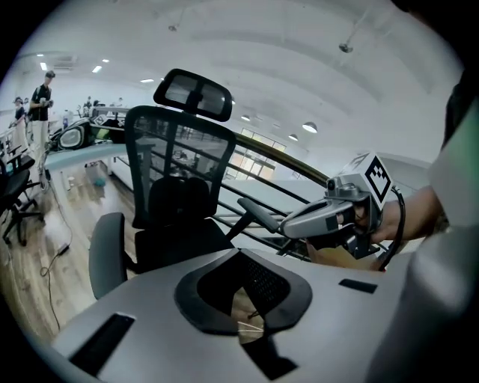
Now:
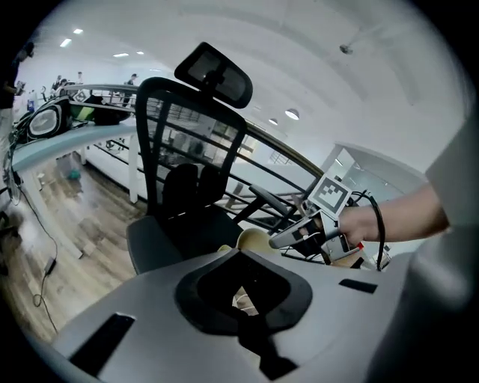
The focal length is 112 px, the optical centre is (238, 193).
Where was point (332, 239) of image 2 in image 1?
moved
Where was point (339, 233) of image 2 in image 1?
moved
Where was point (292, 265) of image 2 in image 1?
on the gripper
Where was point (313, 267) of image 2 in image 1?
on the gripper
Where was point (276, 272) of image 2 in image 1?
on the gripper
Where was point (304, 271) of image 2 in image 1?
on the gripper
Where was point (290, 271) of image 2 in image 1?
on the gripper
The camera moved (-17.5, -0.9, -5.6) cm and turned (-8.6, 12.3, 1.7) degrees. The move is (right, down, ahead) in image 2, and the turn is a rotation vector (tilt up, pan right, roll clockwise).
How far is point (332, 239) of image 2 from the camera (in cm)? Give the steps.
Same point in image 1: it moved, so can't triangulate
Depth by eye: about 16.0 cm
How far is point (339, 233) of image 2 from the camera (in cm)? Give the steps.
Same point in image 1: it moved, so can't triangulate
Depth by eye: about 15.7 cm
